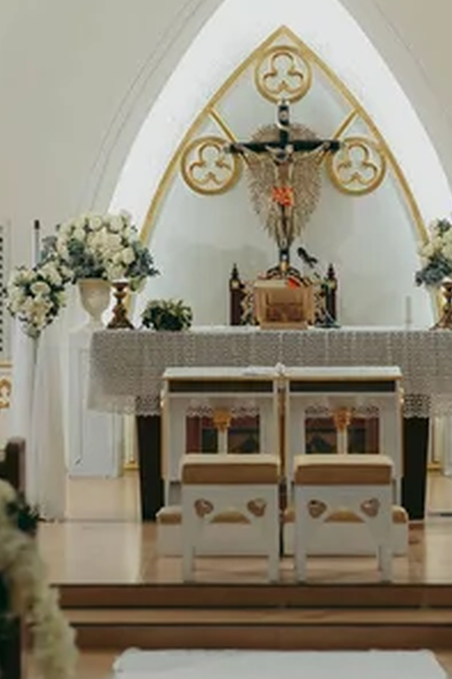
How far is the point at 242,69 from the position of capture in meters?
12.3

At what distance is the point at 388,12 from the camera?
11.7 metres

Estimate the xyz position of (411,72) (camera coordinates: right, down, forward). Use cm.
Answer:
(127, -183, 1170)

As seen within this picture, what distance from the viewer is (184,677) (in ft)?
21.3

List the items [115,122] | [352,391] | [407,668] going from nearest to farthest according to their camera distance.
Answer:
[407,668]
[352,391]
[115,122]

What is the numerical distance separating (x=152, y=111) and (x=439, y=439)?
306cm

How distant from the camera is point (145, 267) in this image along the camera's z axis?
31.9 feet

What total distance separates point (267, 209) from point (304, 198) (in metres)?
0.28

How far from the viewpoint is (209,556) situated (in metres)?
8.14

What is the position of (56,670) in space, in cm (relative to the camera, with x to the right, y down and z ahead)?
(-44, 87, 457)

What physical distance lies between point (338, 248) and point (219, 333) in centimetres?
332

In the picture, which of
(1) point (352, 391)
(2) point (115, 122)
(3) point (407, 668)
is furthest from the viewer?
(2) point (115, 122)

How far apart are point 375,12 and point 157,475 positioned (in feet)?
13.1

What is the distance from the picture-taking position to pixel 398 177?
12242 mm

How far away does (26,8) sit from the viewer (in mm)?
11753

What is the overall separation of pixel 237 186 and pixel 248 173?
15 cm

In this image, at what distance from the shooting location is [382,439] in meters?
8.44

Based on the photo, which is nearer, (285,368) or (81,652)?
(81,652)

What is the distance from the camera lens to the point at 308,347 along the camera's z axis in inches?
360

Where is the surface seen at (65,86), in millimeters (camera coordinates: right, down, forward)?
(-1097, -1733, 11794)

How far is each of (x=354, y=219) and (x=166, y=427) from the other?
411 centimetres

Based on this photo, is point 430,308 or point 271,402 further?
point 430,308

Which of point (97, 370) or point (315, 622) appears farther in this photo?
point (97, 370)
